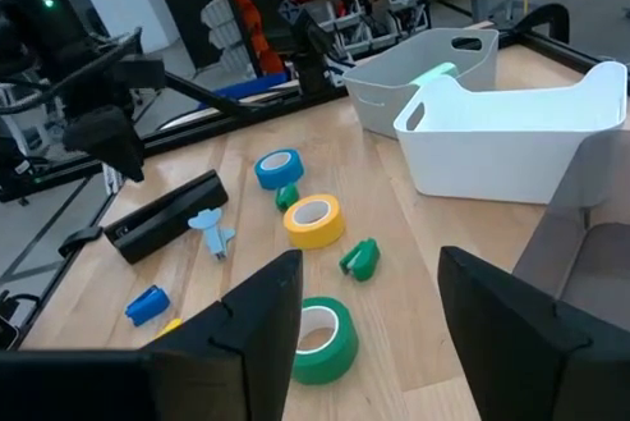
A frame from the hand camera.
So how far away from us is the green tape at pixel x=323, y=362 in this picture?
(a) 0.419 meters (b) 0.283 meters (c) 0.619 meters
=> b
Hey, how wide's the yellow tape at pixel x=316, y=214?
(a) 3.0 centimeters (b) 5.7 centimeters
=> b
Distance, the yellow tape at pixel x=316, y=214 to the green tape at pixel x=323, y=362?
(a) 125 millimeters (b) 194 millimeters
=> b
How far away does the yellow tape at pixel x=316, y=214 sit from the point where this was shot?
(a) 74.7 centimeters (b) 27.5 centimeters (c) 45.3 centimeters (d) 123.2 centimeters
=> c
